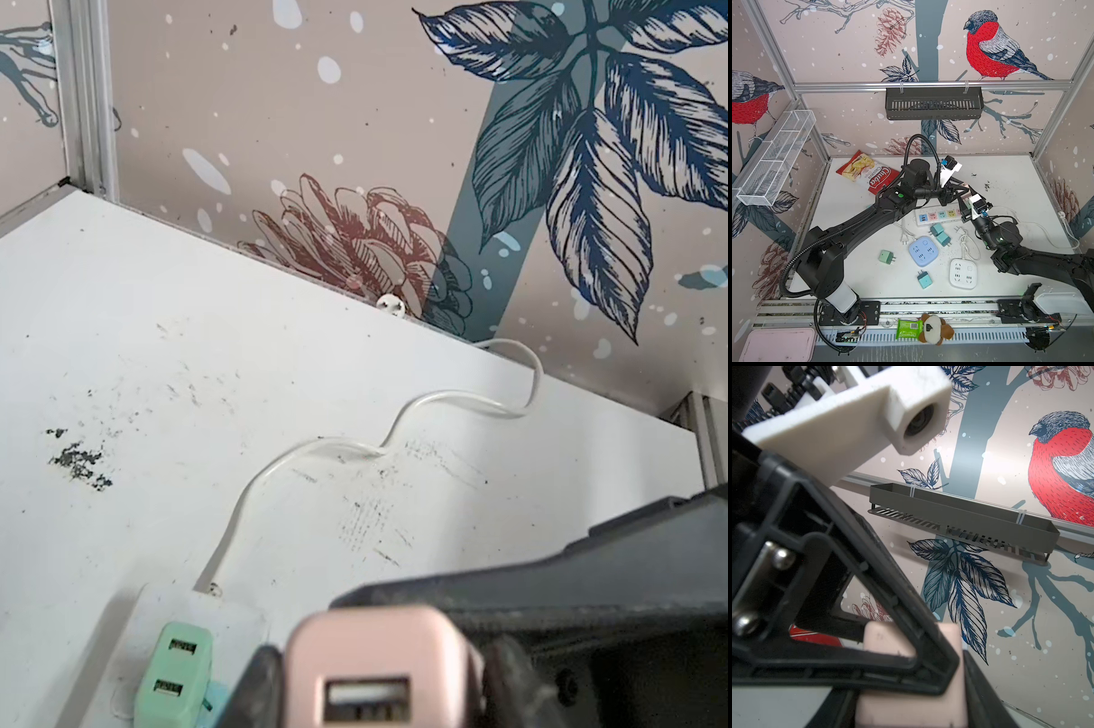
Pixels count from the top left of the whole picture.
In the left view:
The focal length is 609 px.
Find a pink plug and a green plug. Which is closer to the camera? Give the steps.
Pink plug: at (387, 721), depth ≈ 7.9 cm
Green plug: at (173, 689), depth ≈ 28.0 cm
Depths: 7.9 < 28.0
Answer: pink plug
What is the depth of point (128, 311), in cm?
55.8
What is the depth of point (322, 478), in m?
0.475
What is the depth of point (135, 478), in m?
0.439
